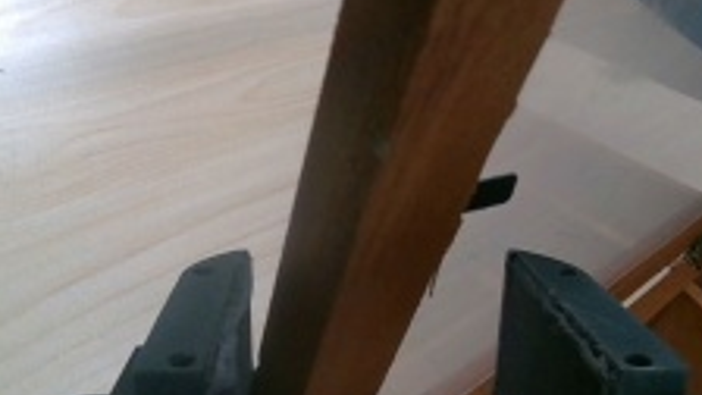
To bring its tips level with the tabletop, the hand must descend 4.2 in.
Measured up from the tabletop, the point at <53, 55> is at 0.0 in.
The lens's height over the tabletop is 7.6 in.
